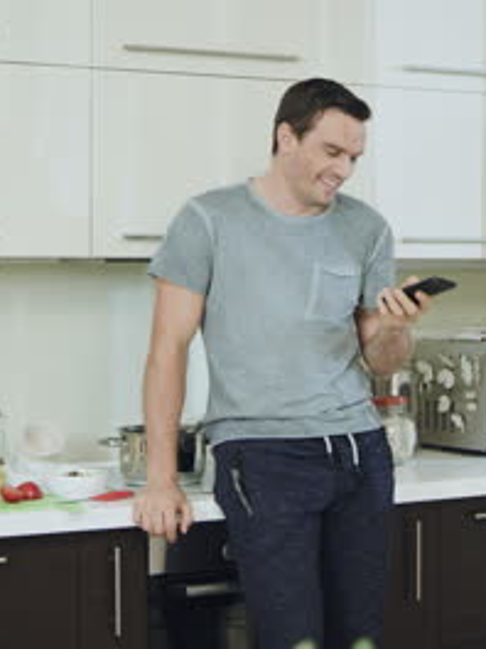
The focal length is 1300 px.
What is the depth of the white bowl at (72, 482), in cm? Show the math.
Edges: (43, 484), (108, 484)
Physical size ≈ 12.0 cm
Size in the image = 108 - 43 = 65 px
Distance = focal length · physical size / size in the image = 1300 · 12.0 / 65 = 240.0 cm
